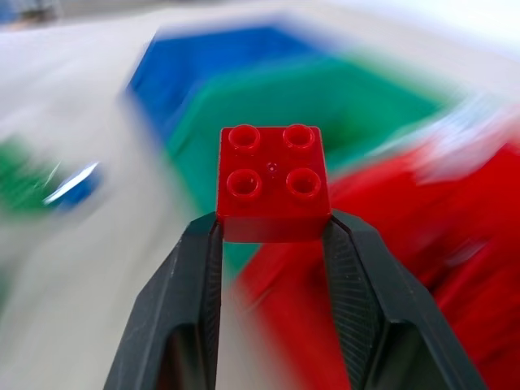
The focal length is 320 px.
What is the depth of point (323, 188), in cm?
9.1
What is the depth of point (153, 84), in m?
0.300
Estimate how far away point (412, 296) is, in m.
0.059
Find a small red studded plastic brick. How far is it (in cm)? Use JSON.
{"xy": [274, 183], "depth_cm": 9.3}
